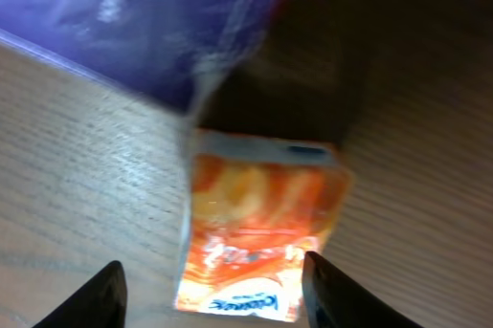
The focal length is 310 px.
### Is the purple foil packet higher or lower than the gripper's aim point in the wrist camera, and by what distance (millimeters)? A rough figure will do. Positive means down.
-66

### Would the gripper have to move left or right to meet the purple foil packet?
left

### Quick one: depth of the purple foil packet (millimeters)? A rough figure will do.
105

